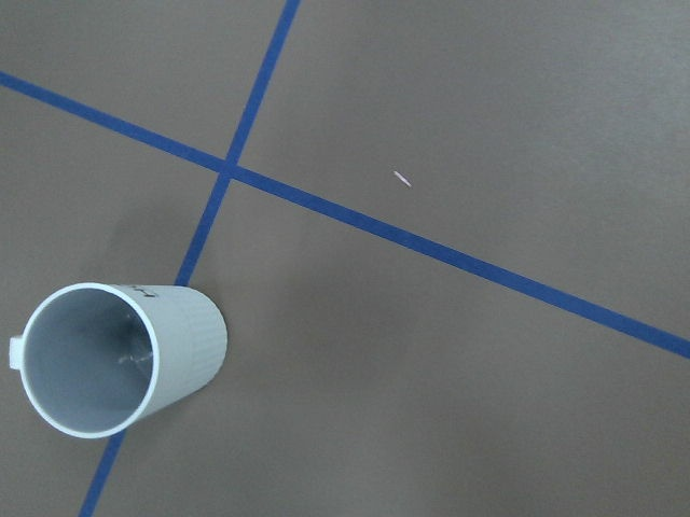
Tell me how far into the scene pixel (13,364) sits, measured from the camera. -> 29.0cm
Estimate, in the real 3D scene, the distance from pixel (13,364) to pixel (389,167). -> 25.8cm
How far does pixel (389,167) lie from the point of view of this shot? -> 33.4cm
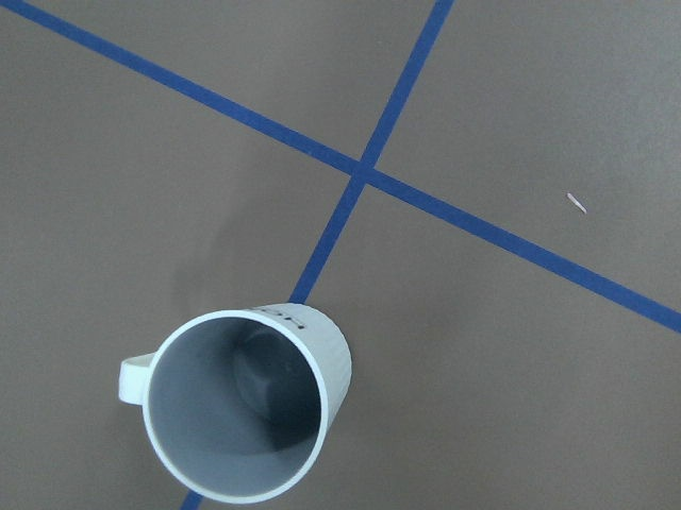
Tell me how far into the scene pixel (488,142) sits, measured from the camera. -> 28.8cm
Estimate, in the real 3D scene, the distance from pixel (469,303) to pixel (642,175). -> 11.8cm
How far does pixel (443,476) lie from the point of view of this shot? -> 28.5cm
